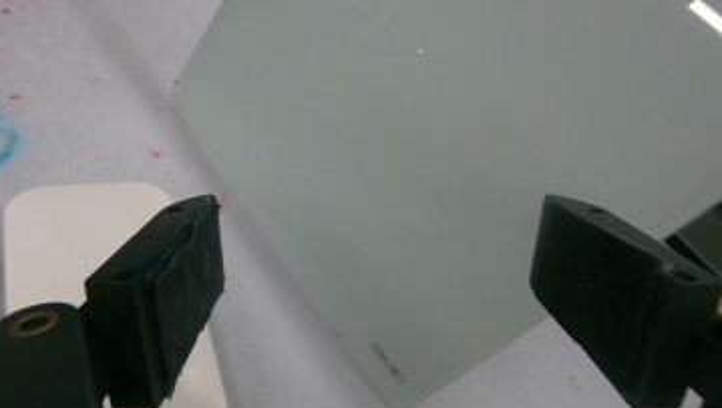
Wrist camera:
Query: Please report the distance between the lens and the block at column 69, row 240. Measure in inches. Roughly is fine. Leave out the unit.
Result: 7
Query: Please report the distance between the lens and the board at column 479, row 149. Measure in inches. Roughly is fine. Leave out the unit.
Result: 7
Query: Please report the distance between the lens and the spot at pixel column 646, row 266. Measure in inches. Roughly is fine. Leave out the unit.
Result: 3
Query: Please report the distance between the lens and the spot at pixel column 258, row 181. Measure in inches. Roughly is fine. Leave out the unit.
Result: 9
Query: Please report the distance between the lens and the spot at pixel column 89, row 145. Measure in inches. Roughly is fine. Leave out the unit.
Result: 9
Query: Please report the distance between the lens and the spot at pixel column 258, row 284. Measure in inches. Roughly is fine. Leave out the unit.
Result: 8
